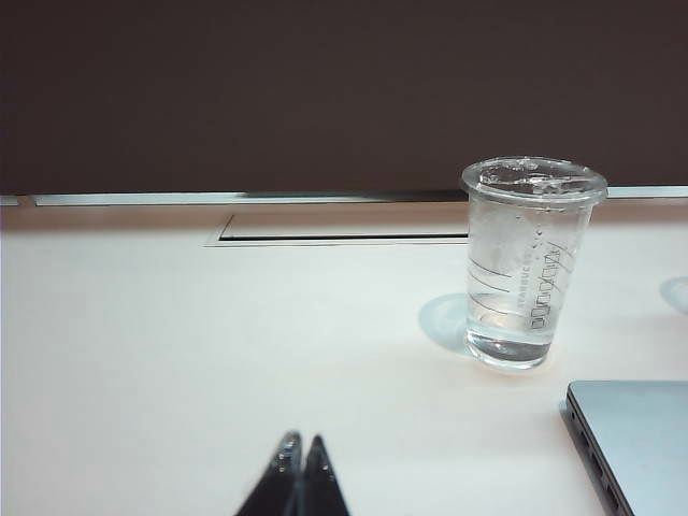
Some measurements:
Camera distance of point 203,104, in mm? 666 millimeters
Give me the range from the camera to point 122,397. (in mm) 363 millimeters
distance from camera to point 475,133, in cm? 68.6 centimeters
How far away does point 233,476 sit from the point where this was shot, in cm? 29.8 centimeters
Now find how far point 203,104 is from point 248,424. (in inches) 18.9 inches
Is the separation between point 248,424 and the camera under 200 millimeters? no
